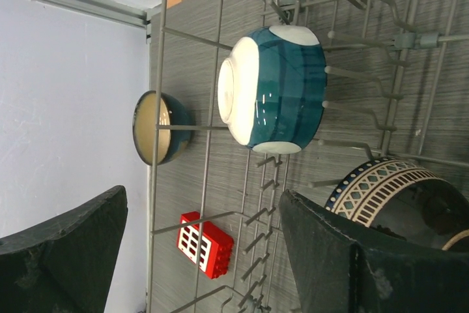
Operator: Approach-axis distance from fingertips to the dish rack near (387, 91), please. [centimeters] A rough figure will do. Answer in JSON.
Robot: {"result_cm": 14}
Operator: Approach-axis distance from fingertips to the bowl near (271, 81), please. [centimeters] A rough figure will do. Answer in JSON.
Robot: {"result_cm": 9}
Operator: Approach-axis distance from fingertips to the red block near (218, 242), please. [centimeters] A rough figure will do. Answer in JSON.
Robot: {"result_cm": 9}
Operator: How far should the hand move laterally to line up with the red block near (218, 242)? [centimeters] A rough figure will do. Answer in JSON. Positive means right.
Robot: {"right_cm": 2}
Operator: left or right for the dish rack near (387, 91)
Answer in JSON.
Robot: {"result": "right"}
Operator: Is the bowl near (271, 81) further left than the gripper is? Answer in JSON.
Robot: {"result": false}
